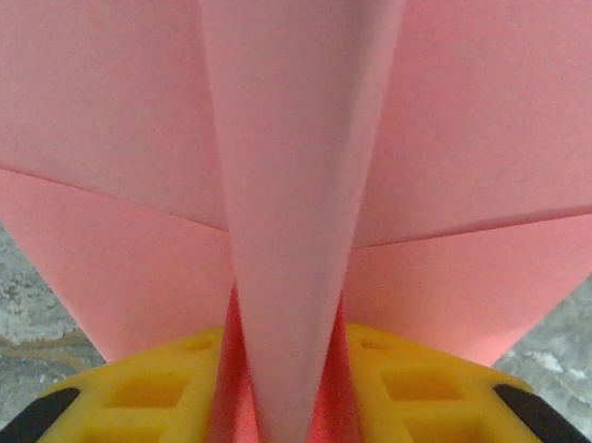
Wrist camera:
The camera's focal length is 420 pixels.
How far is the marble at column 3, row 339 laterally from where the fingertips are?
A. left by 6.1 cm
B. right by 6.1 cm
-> A
